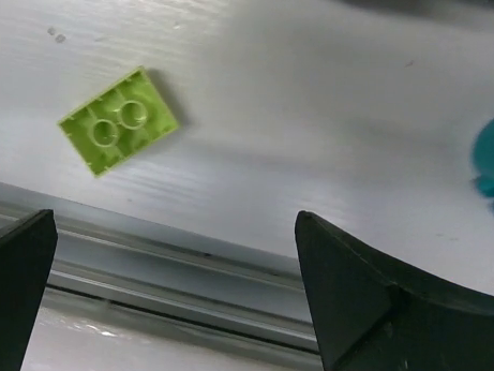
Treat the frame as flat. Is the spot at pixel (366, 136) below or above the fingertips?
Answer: The spot at pixel (366, 136) appears above the fingertips in the frame.
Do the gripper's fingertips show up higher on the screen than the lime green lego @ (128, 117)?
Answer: No.
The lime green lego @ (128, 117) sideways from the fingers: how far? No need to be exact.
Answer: From here, 2 centimetres left.
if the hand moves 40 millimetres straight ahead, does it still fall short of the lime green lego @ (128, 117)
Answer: yes
